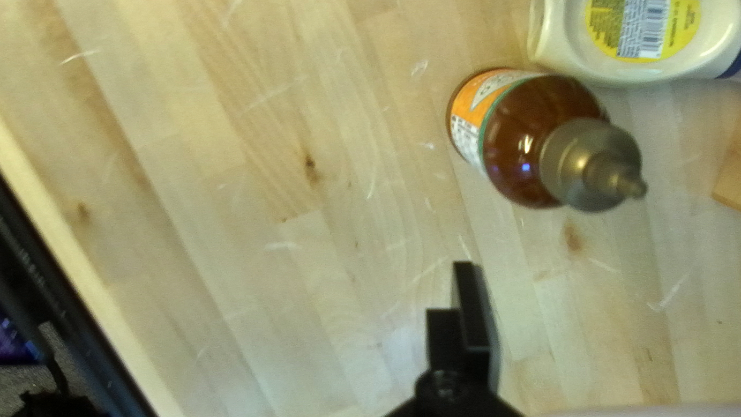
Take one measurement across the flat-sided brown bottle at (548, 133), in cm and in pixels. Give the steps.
Real span ≈ 5.4 cm
Opposite edges: (540, 207), (556, 75)
Span in pixels = √((556 − 540)² + (207 − 75)²) = 133 px
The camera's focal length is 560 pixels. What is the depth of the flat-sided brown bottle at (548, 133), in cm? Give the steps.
Depth = focal length × real span / span in pixels = 560 × 5.4 / 133 = 22.7 cm
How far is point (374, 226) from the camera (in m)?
0.351
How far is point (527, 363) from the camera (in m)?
0.401
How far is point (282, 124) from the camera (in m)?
0.322
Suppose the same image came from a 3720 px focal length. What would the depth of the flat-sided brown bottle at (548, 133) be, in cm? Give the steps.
Depth = focal length × real span / span in pixels = 3720 × 5.4 / 133 = 151.0 cm
